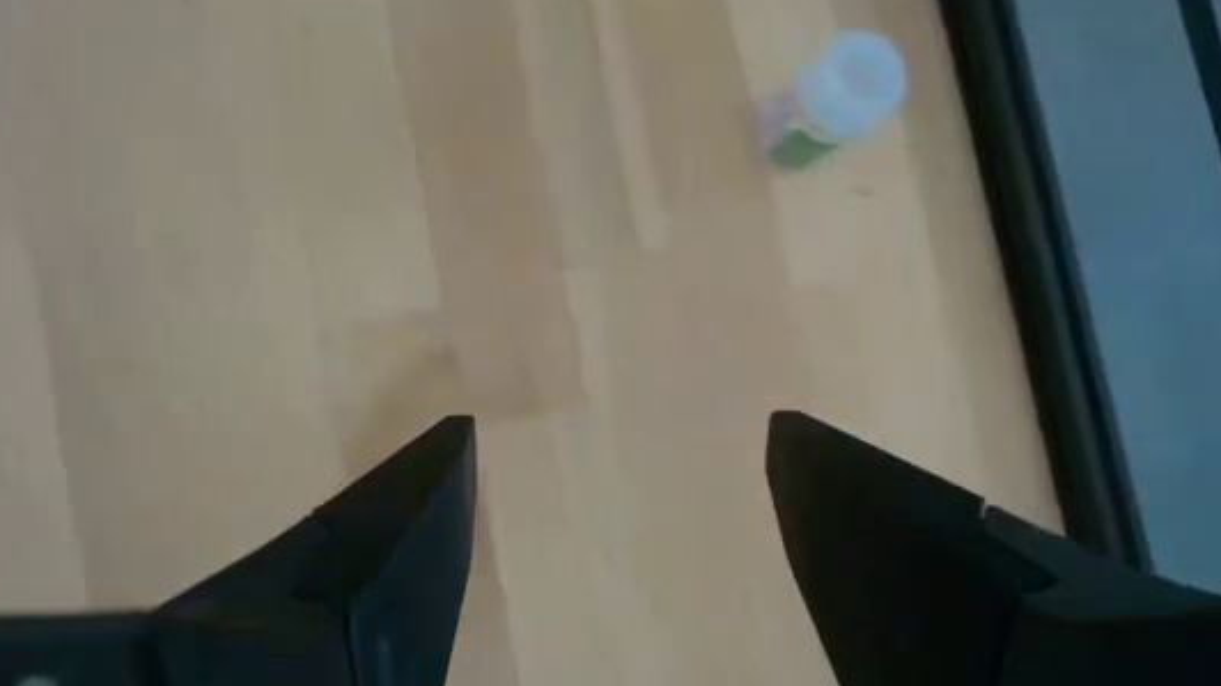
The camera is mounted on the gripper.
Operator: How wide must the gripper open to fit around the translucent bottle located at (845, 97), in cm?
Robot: 3.2 centimetres.
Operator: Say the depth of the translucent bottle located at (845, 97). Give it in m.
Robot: 0.258 metres.
